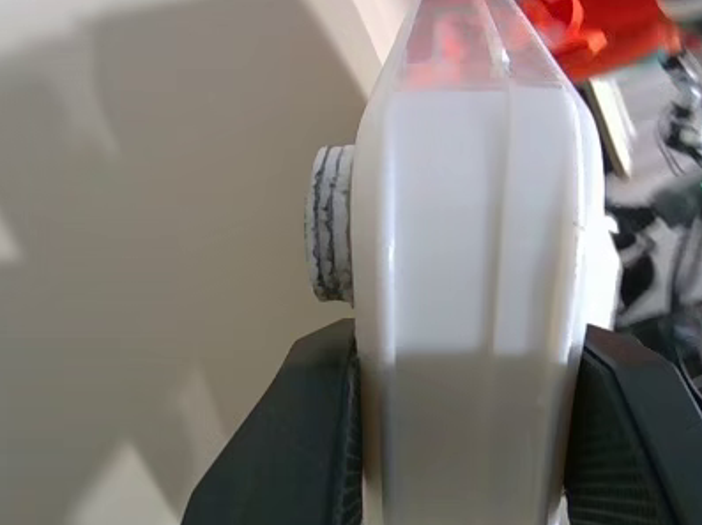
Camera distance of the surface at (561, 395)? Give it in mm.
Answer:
approx. 74mm
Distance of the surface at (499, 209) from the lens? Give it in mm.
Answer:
approx. 69mm
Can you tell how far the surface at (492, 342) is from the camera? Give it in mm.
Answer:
approx. 72mm
